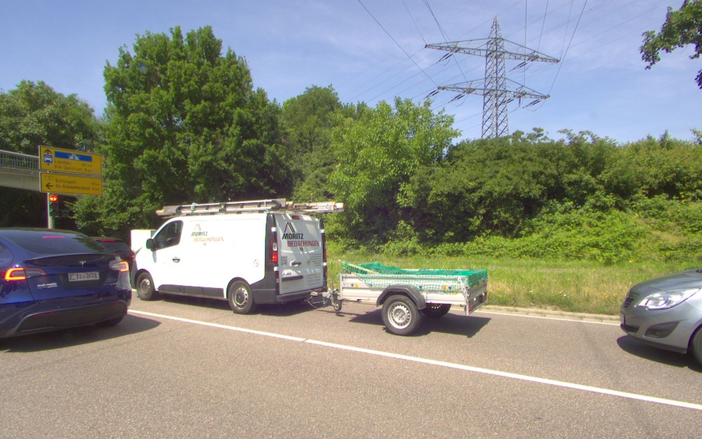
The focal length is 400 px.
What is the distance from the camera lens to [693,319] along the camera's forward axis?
4.41 meters

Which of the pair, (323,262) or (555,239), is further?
(555,239)

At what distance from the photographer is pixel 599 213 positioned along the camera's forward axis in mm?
17171

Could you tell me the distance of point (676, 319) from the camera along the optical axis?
451cm

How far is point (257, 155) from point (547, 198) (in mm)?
16941

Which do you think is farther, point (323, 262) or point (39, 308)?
point (323, 262)

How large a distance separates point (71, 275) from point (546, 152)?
728 inches

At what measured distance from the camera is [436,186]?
59.1 ft

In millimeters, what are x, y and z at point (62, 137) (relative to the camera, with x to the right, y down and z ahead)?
(-25209, -6887, 34347)

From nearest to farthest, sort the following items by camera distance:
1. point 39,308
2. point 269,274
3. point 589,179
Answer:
point 39,308, point 269,274, point 589,179

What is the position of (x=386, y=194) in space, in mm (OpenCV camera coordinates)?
(1833, -1226, 20539)

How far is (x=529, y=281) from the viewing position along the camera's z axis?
362 inches

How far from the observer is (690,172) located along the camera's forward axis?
17.5 metres

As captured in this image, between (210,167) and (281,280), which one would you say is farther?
(210,167)

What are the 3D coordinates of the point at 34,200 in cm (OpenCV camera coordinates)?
(-3417, -203, 4202)

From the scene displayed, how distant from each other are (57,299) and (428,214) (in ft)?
52.1

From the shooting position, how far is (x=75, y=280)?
5288 mm

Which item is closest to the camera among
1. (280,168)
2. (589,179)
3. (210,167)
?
(589,179)

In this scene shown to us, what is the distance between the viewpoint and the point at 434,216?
737 inches

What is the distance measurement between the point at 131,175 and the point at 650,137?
98.9ft

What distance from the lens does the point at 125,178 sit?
25.8 m

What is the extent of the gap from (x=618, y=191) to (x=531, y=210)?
3514 millimetres

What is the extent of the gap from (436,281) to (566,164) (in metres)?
15.0
